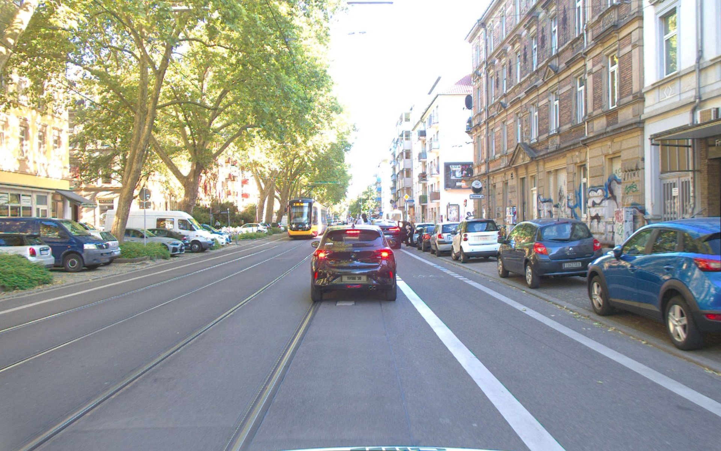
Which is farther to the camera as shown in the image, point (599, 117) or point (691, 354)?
point (599, 117)

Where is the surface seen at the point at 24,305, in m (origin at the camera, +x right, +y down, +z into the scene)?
(-7.32, 1.70, 12.98)

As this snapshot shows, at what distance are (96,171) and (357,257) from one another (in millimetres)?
49483

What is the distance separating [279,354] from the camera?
7.29 m

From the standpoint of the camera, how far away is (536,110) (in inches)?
1332

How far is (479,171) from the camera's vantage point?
47.0m

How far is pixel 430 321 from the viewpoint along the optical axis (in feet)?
31.1

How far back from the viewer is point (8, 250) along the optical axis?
1964cm

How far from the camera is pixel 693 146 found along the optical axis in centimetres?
1802

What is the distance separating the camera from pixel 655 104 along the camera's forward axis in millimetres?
20279

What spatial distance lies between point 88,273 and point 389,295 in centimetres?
1477

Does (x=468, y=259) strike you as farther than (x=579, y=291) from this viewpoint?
Yes

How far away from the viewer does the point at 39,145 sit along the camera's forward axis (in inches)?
1689

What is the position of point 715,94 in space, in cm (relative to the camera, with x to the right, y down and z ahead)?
(981, -342, 1705)

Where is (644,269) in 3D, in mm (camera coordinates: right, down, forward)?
(3921, 642, 8537)

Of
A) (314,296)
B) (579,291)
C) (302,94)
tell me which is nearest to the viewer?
(314,296)

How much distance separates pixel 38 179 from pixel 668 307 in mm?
44148

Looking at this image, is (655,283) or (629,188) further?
(629,188)

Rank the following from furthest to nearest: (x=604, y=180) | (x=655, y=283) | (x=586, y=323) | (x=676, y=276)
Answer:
1. (x=604, y=180)
2. (x=586, y=323)
3. (x=655, y=283)
4. (x=676, y=276)

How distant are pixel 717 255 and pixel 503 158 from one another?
3342cm

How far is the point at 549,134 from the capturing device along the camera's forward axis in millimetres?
30907

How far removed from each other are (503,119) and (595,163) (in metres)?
15.4

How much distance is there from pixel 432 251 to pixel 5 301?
19880mm
